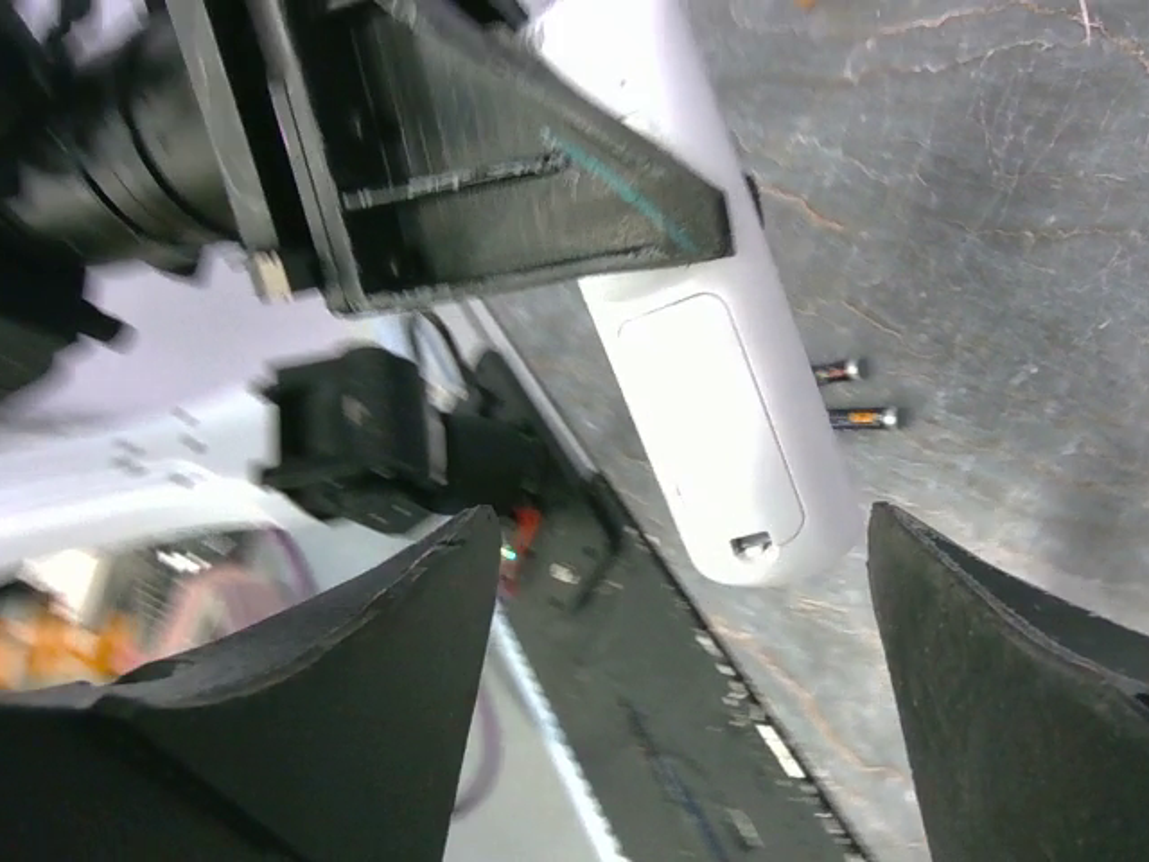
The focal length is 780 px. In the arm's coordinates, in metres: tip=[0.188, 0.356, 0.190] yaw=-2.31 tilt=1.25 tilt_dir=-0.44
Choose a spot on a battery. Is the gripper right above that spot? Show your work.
Battery: at (859, 417)
Going straight down, the gripper lands at: (811, 541)
Offset right in the image ≈ -0.055 m (as if seen from straight overhead; perspective puts the point's pixel right of the landing spot)
Offset up in the image ≈ 0.065 m
Image right, in the arm's axes = (cos(yaw), sin(yaw)) = (cos(-2.31), sin(-2.31)) = (-0.674, -0.739)
Image up, in the arm's axes = (-sin(yaw), cos(yaw)) = (0.739, -0.674)
Move = offset right × image right + offset up × image up = -0.055 × (-0.674, -0.739) + 0.065 × (0.739, -0.674) = (0.085, -0.003) m
New position = tip + move = (0.188, 0.356) + (0.085, -0.003) = (0.273, 0.353) m
Length of the move = √(0.085² + (-0.003)²) = 0.085 m
Lined up (within 0.02 m)? 0.085 ≥ 0.02, so no
